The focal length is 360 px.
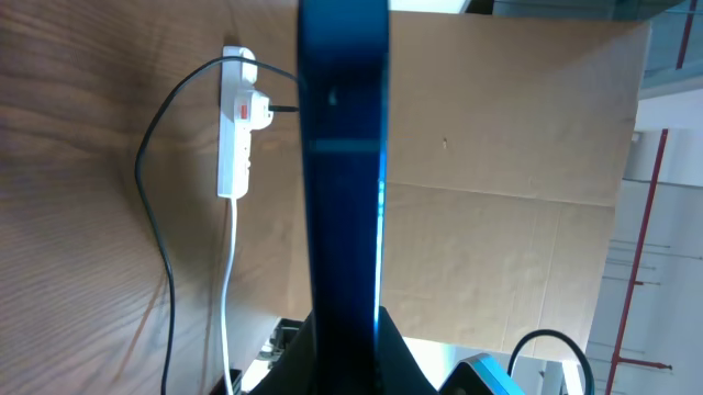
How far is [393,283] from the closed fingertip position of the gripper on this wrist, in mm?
889

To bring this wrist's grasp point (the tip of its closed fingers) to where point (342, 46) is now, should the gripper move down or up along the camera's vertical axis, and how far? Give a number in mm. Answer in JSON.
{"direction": "up", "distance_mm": 54}

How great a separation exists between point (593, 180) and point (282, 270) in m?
0.794

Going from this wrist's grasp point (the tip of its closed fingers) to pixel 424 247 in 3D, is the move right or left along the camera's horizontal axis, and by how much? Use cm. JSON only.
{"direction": "right", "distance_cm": 18.4}

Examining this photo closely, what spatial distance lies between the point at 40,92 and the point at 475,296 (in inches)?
36.36

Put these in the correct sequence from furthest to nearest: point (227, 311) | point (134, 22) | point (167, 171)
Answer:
point (227, 311)
point (167, 171)
point (134, 22)

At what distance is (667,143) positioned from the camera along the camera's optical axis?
282.1 centimetres

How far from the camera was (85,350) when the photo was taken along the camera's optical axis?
0.300 meters

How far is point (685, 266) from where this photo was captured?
2.914m

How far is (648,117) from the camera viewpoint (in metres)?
2.419

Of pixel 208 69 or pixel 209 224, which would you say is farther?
pixel 209 224

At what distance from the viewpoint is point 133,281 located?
35.2 centimetres

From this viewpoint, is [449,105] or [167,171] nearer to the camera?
[167,171]

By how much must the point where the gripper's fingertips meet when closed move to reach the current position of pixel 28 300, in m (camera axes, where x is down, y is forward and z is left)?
(0.037, 0.150, 0.225)

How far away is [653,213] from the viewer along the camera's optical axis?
290.8 centimetres

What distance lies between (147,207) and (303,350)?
0.352 meters

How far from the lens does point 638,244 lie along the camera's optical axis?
294.9cm

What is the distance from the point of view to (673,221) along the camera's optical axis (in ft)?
9.480

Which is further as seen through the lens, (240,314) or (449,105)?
(449,105)

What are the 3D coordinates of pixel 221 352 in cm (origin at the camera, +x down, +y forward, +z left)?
(25.8, 59.0, 22.1)

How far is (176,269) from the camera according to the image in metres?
0.426

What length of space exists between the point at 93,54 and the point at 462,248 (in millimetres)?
835

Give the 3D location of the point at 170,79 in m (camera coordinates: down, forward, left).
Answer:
(-0.125, 0.374, 0.193)

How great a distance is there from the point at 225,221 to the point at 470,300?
66.8 cm

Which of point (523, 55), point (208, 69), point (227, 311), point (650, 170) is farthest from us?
point (650, 170)

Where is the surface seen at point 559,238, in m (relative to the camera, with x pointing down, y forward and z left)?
(0.100, 0.870, -0.504)

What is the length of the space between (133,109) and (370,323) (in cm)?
34.7
